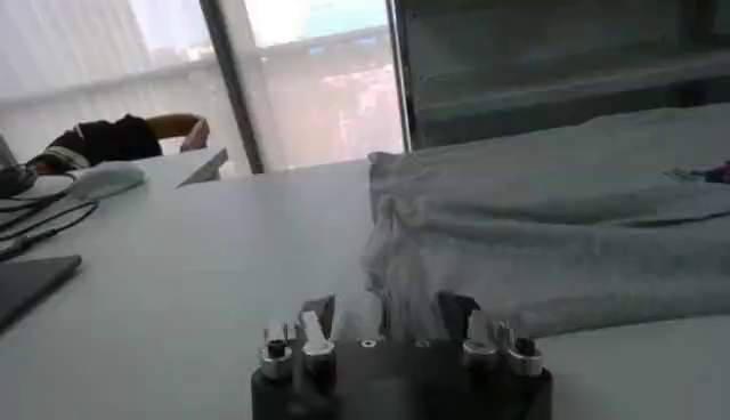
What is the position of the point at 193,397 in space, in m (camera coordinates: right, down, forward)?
(-0.091, 0.096, 0.197)

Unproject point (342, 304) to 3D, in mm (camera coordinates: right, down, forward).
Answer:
(-15, 57, 242)

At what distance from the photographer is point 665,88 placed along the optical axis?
125.2 cm

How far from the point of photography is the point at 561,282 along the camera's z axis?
227 mm

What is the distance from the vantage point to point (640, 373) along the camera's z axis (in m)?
0.166

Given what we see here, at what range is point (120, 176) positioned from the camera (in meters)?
0.568

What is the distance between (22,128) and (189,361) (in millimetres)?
2247

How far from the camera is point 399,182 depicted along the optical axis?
0.399 metres

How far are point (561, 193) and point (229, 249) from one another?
0.970 feet

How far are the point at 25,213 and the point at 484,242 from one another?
0.614m

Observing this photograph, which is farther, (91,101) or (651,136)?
(91,101)

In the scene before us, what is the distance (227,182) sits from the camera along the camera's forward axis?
51.1 cm

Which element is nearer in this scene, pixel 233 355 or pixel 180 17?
pixel 233 355

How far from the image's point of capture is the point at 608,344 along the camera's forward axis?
7.20 inches

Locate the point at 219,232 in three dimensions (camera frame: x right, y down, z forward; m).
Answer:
(-0.146, 0.017, 0.373)

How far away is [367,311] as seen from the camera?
227 millimetres

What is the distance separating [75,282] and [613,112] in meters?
1.535

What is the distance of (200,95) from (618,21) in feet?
5.322

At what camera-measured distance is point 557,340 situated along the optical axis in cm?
19.1

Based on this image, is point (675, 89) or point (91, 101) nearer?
point (675, 89)

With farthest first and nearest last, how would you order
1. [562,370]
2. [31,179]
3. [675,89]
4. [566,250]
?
1. [675,89]
2. [31,179]
3. [566,250]
4. [562,370]

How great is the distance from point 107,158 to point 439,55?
1.283 m

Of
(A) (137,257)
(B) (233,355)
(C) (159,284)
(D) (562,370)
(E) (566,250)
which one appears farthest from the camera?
(A) (137,257)
